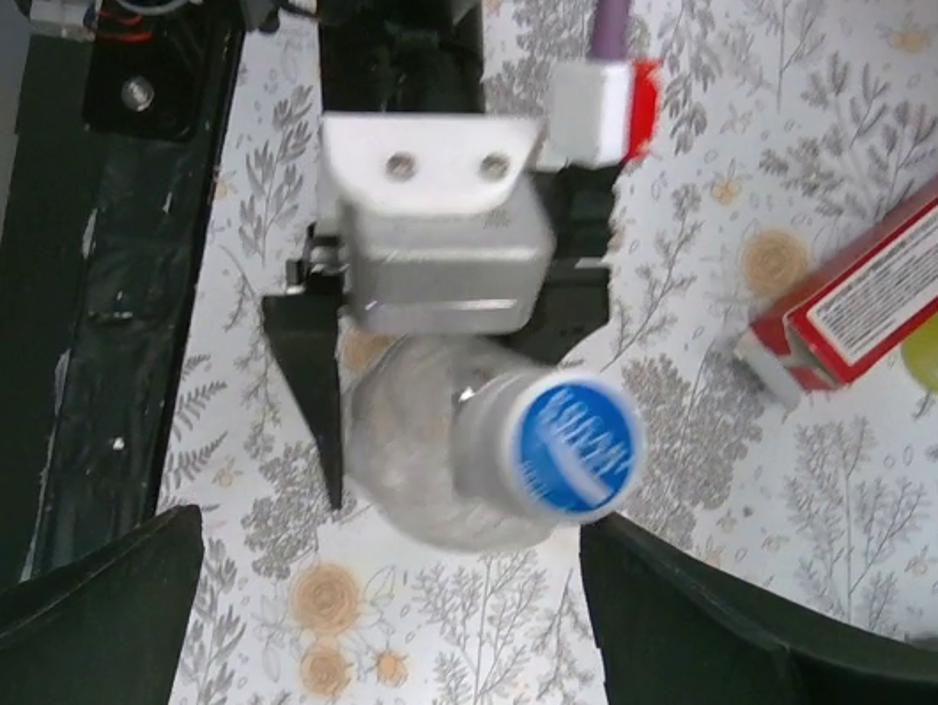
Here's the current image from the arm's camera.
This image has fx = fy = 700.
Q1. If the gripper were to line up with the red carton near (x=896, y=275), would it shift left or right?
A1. right

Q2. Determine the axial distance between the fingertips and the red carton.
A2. 21.5 centimetres

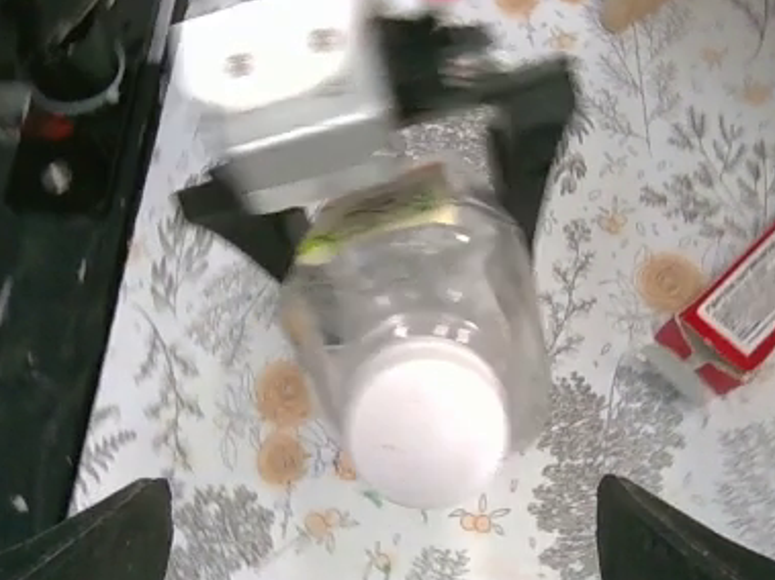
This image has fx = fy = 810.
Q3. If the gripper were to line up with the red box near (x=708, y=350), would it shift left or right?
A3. right

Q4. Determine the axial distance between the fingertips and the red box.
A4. 21.6 centimetres

